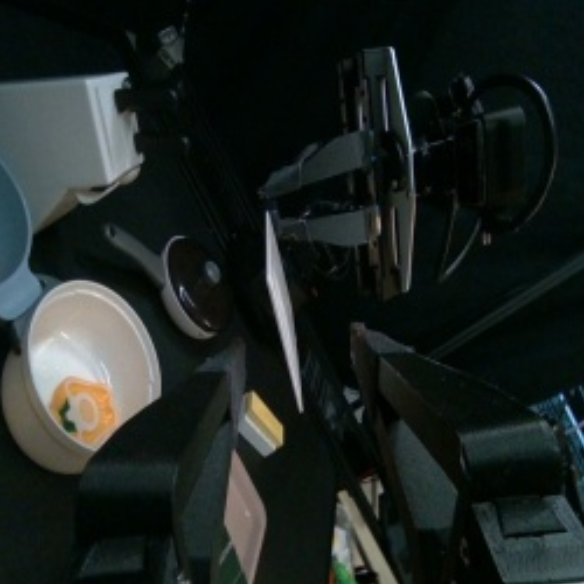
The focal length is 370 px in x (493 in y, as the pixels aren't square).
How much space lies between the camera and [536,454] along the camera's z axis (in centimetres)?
7.2

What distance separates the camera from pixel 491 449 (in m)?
0.072

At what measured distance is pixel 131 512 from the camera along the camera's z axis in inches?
2.71

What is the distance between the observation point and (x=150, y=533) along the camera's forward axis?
0.226 ft

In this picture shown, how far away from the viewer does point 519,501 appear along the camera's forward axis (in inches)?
2.82

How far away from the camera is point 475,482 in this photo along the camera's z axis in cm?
7.1

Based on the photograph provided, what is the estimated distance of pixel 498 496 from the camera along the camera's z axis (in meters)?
0.071
